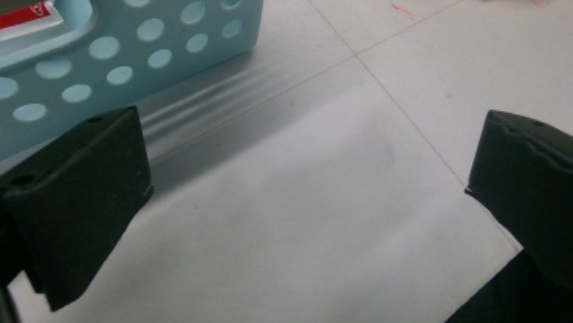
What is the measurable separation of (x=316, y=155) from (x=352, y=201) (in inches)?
0.91

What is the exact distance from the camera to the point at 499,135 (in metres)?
0.07

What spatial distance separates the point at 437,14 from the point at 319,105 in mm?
89

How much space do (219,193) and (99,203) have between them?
0.06 m

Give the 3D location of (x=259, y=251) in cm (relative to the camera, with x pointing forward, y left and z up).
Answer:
(12.0, 1.0, -3.2)

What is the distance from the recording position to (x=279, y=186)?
0.13 m

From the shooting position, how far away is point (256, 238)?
0.12m

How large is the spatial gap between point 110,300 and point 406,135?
5.03 inches

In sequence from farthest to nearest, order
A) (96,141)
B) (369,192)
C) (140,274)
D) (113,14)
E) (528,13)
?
(528,13) > (369,192) > (140,274) > (113,14) > (96,141)

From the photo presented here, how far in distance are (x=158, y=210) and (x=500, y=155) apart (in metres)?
0.10

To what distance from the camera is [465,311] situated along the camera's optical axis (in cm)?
12.2

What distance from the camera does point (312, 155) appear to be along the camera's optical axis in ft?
0.45

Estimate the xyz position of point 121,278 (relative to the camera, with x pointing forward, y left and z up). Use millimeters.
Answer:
(111, 54, -39)

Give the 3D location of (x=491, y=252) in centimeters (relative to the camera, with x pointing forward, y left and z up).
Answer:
(13.1, -8.0, -3.6)

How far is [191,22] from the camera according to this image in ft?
0.36

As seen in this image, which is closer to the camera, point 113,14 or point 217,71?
point 113,14

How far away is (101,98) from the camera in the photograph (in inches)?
4.64

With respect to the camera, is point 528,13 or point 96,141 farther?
point 528,13

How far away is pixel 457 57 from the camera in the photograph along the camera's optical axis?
0.17 m

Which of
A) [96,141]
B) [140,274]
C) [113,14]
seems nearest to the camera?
[96,141]

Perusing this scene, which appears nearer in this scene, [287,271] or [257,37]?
[287,271]

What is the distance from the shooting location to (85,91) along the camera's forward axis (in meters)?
0.11

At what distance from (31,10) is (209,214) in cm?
10.2
